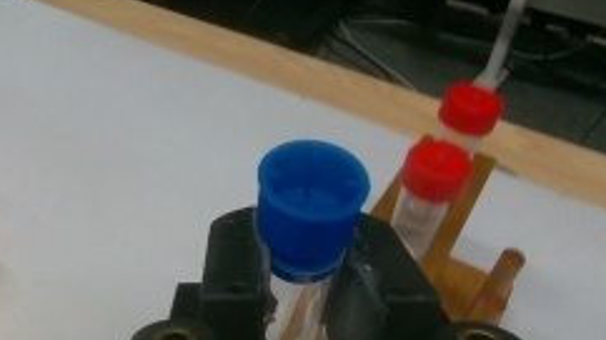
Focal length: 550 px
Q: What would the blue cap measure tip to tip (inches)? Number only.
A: 0.8
